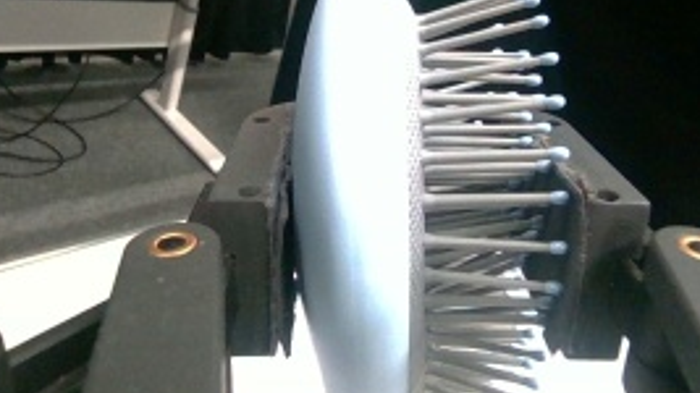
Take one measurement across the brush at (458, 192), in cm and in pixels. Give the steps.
True span ≈ 4.0 cm
Opposite edges: (294, 192), (564, 192)
Span in pixels = 564 - 294 = 270 px
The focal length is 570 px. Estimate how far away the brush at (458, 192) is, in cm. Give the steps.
Distance from the camera = focal length · true span / span in pixels = 570 · 4.0 / 270 = 8.4 cm
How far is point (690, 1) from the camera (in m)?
1.14
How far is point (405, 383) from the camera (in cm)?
7.7
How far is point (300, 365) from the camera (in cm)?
38.0
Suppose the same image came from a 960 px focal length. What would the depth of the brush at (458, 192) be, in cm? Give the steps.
Distance from the camera = focal length · true span / span in pixels = 960 · 4.0 / 270 = 14.2 cm
